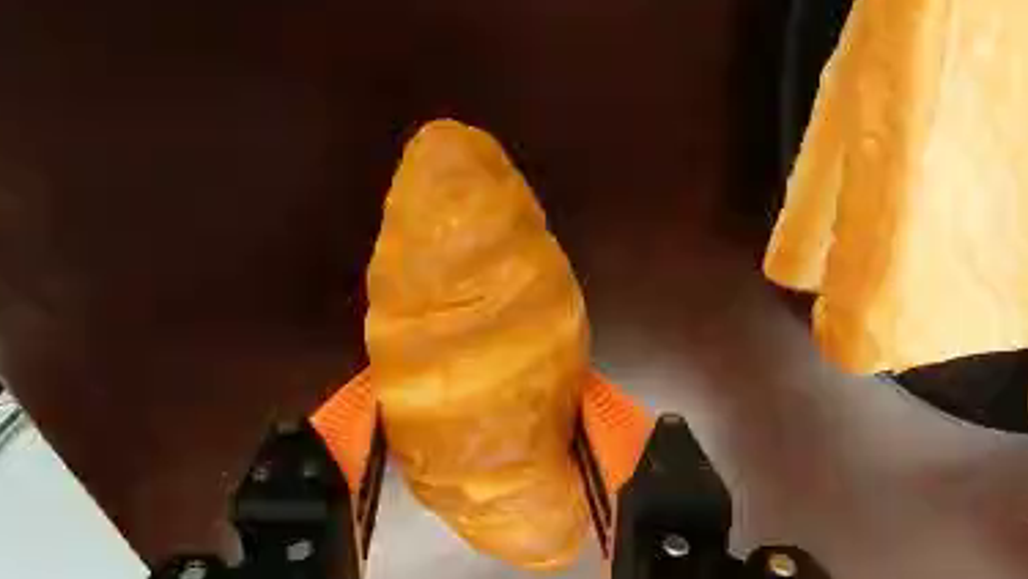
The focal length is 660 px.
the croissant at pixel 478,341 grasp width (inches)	2.2
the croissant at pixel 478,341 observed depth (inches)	6.4
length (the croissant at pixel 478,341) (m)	0.110
